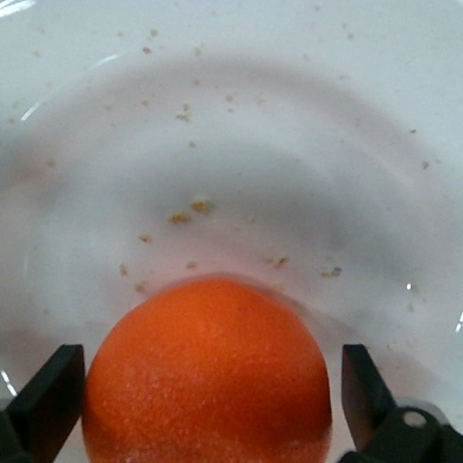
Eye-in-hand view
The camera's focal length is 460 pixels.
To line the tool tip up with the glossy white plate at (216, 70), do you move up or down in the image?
up

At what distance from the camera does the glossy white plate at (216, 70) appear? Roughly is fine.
0.14 m

